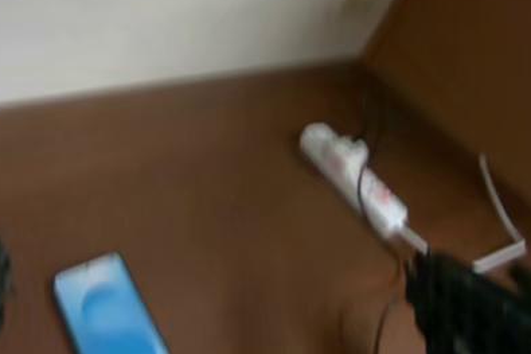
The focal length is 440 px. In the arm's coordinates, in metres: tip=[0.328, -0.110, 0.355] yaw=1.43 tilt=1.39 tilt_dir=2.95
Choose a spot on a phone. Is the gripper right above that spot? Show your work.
Phone: pixel (110, 323)
Where the gripper would land: below the image
Offset right in the image ≈ -0.007 m
Offset up in the image ≈ 0.166 m
Image right, in the arm's axes = (cos(yaw), sin(yaw)) = (cos(1.43), sin(1.43)) = (0.140, 0.990)
Image up, in the arm's axes = (-sin(yaw), cos(yaw)) = (-0.990, 0.140)
Move = offset right * image right + offset up * image up = -0.007 * (0.140, 0.990) + 0.166 * (-0.990, 0.140) = (-0.165, 0.016) m
Target = tip + move = (0.328, -0.110) + (-0.165, 0.016) = (0.163, -0.094) m
Distance to move = sqrt((-0.165)^2 + 0.016^2) = 0.166 m
Lined up (within 0.02 m)? 0.166 >= 0.02, so no
